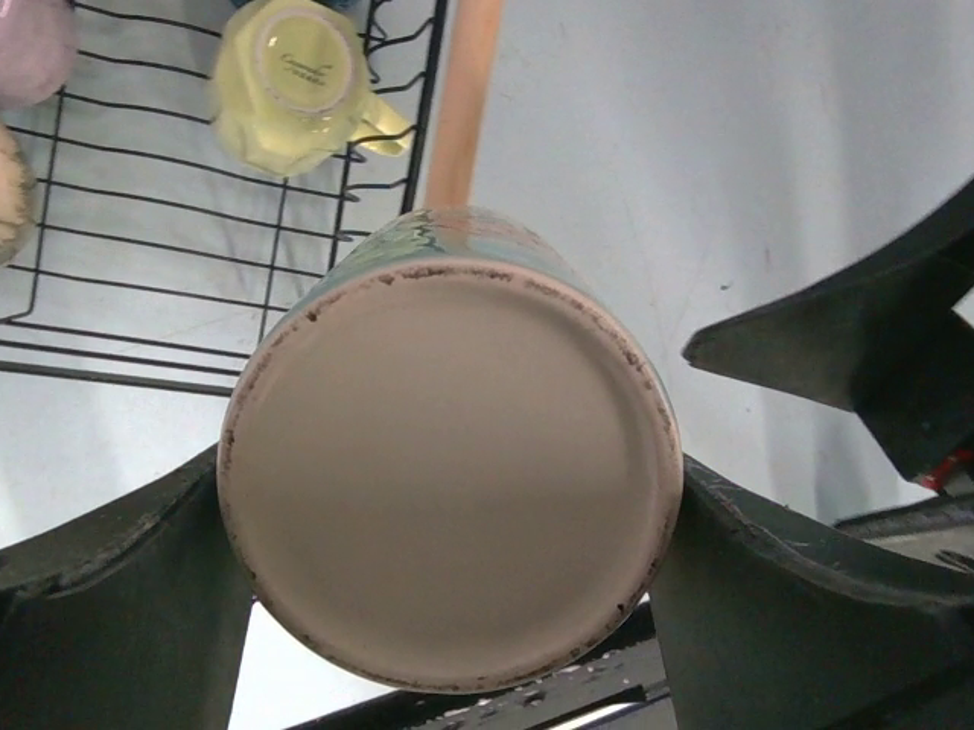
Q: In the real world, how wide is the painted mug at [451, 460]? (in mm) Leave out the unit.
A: 73
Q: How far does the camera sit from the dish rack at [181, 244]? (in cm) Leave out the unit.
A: 42.3
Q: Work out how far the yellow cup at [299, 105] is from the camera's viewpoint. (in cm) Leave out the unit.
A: 30.7
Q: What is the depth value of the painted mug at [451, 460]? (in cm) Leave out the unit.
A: 10.2
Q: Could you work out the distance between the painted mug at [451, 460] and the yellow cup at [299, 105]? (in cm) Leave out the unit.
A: 25.9
